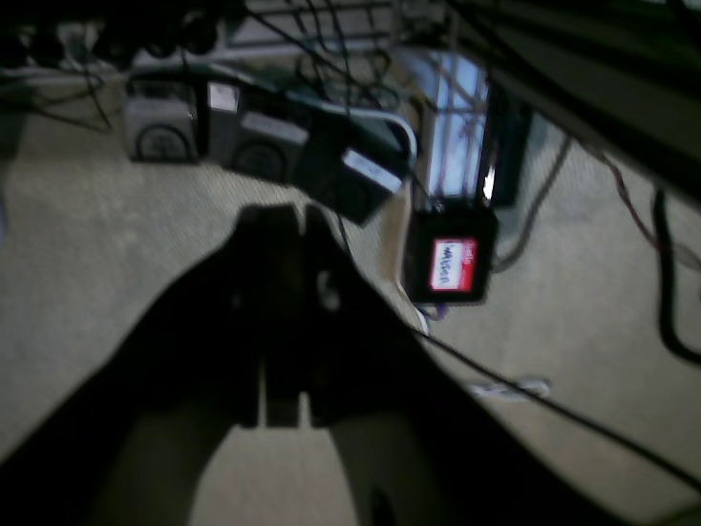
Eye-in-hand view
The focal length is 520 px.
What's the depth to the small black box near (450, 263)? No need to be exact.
57 centimetres

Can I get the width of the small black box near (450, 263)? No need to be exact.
9 centimetres

